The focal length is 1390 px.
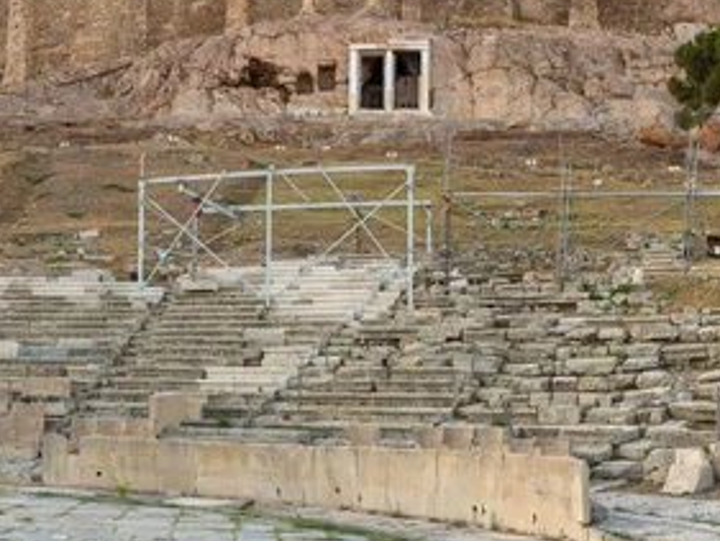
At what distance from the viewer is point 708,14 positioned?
5276 cm

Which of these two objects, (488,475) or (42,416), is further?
(42,416)

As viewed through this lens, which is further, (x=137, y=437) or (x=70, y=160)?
(x=70, y=160)

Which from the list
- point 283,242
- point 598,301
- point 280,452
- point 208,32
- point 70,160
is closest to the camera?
point 280,452

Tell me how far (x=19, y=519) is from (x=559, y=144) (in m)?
31.1

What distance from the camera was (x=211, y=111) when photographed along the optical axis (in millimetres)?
45884

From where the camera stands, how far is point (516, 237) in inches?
1160

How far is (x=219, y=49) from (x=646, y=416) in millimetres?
35703

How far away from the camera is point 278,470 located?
41.7 ft

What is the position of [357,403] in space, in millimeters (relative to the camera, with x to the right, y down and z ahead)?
(-30, 1527, 15868)

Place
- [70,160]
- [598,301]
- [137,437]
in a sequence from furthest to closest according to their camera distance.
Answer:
[70,160]
[598,301]
[137,437]

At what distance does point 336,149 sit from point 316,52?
7.25 meters

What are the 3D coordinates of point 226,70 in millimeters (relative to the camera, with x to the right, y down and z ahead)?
(-4493, -6727, 46819)

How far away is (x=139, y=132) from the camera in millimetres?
43941

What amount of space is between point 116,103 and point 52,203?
1479 cm

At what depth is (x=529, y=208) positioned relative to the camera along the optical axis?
106ft

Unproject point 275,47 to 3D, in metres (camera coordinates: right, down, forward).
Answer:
(-2.84, -7.47, 46.71)

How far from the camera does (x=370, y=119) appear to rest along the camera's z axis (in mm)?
43450

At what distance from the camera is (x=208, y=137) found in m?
42.9

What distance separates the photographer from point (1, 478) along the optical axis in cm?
1493

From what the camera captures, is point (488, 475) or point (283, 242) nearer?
point (488, 475)

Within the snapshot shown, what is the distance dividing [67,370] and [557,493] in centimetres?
1047

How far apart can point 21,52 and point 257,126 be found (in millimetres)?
15448
